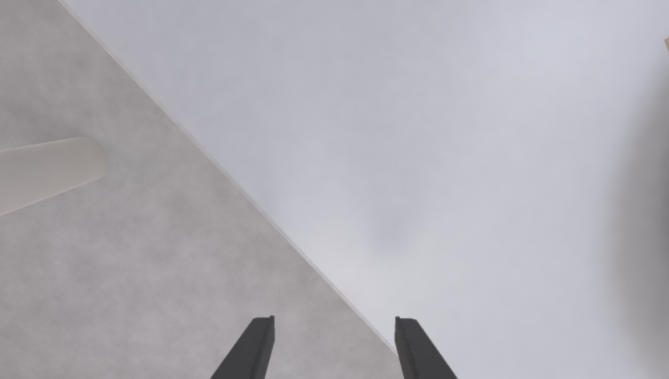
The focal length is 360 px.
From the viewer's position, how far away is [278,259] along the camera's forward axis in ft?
2.623

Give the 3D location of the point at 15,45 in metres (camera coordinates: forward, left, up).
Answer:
(0.675, 0.594, 0.268)

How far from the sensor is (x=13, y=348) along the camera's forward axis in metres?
0.838

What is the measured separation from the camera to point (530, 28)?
101 mm

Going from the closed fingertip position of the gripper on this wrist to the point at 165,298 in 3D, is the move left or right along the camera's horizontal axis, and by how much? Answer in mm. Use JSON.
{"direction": "left", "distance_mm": 381}

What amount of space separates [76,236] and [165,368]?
1.207ft

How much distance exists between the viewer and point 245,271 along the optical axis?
0.805 meters

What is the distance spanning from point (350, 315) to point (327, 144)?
0.795 meters

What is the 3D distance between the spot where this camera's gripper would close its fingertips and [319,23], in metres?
0.083

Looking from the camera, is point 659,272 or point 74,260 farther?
point 74,260

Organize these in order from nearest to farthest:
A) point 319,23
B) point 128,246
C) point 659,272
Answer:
point 319,23 → point 659,272 → point 128,246

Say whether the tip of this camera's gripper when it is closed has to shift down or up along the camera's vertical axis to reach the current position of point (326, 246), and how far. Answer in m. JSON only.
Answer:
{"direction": "up", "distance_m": 0.019}

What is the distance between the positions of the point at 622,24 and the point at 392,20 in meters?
0.065

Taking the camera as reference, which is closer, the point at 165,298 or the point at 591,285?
the point at 591,285

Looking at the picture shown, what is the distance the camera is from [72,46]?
678 mm

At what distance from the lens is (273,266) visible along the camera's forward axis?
2.637ft

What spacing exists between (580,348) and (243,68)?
147mm

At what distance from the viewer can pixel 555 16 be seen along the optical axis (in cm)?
10.0

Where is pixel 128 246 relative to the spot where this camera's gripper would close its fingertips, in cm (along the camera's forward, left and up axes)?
(68.4, 44.5, -8.6)

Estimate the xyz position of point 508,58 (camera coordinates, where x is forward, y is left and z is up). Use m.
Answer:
(0.103, -0.049, 0.037)

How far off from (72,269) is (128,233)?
0.158m

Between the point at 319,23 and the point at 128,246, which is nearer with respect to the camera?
the point at 319,23

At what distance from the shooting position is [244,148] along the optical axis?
0.107m

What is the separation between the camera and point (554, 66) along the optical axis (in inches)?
4.08

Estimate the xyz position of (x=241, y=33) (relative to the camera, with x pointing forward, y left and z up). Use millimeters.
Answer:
(99, 26, 43)

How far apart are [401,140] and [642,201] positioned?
0.264 feet

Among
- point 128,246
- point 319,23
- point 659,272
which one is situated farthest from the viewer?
point 128,246
